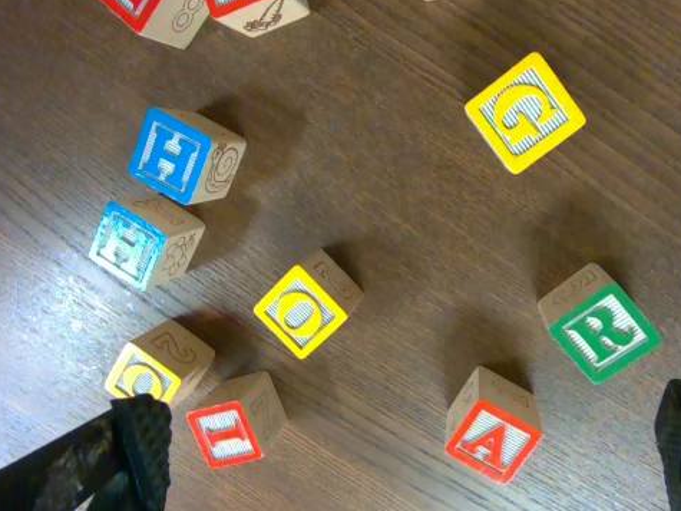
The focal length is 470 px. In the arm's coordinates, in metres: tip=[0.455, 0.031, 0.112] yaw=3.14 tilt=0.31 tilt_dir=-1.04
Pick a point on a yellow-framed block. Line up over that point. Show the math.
Yellow-framed block: at (298, 290)
Spot straight below the gripper: (438, 279)
Gap right in the picture ~ -0.055 m
Gap up in the picture ~ 0.000 m
Picture right, in the arm's axes = (cos(yaw), sin(yaw)) = (cos(3.14), sin(3.14)) = (-1.000, 0.002)
Picture up, in the arm's axes = (-sin(yaw), cos(yaw)) = (-0.002, -1.000)
Move = gap right * picture right + gap up * picture up = -0.055 * (-1.000, 0.002) + 0.000 * (-0.002, -1.000) = (0.055, 0.000) m
Goal = tip + move = (0.455, 0.031) + (0.055, 0.000) = (0.510, 0.031) m
Length of the move = sqrt(0.055**2 + 0.000**2) = 0.055 m
Lined up to begin with (within 0.02 m)? 0.055 >= 0.02, so no
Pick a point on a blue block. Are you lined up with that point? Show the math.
Blue block: at (174, 145)
Spot straight below the gripper: (438, 279)
Gap right in the picture ~ -0.105 m
Gap up in the picture ~ 0.058 m
Picture right, in the arm's axes = (cos(yaw), sin(yaw)) = (cos(3.14), sin(3.14)) = (-1.000, 0.002)
Picture up, in the arm's axes = (-sin(yaw), cos(yaw)) = (-0.002, -1.000)
Move = gap right * picture right + gap up * picture up = -0.105 * (-1.000, 0.002) + 0.058 * (-0.002, -1.000) = (0.105, -0.058) m
Goal = tip + move = (0.455, 0.031) + (0.105, -0.058) = (0.560, -0.027) m
Length of the move = sqrt(0.105**2 + (-0.058)**2) = 0.120 m
Lined up (within 0.02 m)? 0.120 >= 0.02, so no
